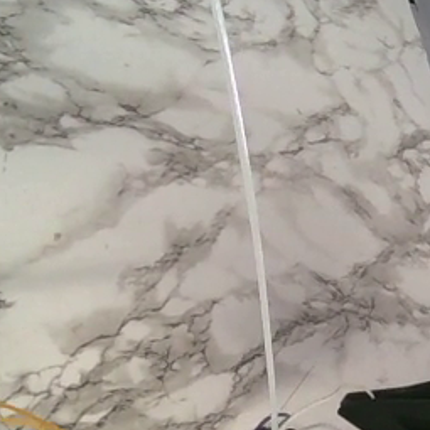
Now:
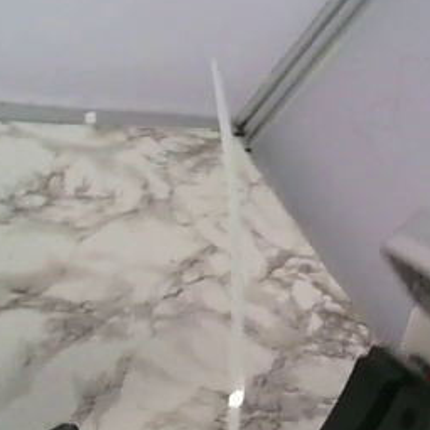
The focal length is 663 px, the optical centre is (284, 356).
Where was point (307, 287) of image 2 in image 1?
out of view
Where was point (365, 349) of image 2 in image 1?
out of view
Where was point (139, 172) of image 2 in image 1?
out of view
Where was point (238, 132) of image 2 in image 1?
out of view
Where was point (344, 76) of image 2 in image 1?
out of view
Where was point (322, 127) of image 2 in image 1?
out of view
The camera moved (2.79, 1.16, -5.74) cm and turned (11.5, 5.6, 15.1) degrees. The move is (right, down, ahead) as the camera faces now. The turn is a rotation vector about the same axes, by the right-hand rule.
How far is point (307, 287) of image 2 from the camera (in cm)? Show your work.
Same point in image 1: out of view, so can't triangulate
Depth ≈ 81.7 cm
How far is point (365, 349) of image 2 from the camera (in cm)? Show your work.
Same point in image 1: out of view, so can't triangulate
Depth ≈ 82.6 cm
